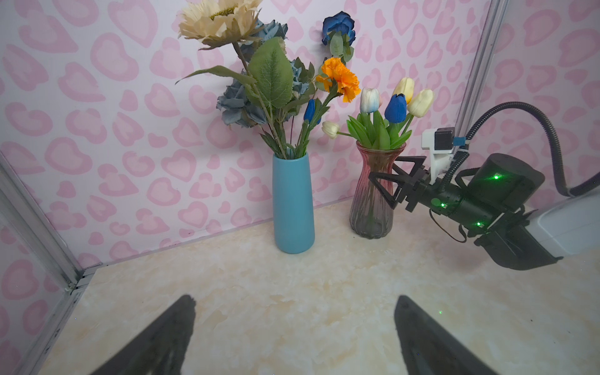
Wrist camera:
Which is farther out, the point at 327,302 or the point at 219,165?
[1] the point at 327,302
[2] the point at 219,165
[2]
how far the point at 161,218 from the point at 219,165
[1] 19.5 cm
[2] 97.4 cm
[3] 56.9 cm
[4] 33.3 cm
[1]
Is distance camera to the point at 161,218 smaller than 88 cm?
[1] Yes
[2] No
[1]
How far is the point at 200,114 from where the picture was taken?
[1] 11.5 cm
[2] 47.0 cm
[3] 23.2 cm
[2]
Can you tell how far the point at 414,203 is from the camera?
[1] 10.6 cm
[2] 39.6 cm
[3] 20.5 cm
[4] 5.5 cm
[2]
What's the z-distance of the point at 87,33 from the camera?
[1] 11.1 cm
[2] 20.1 cm
[3] 36.3 cm
[4] 65.5 cm
[3]
camera to the point at 204,328 distance pls
[1] 50.7 cm
[2] 36.2 cm
[3] 71.1 cm
[2]
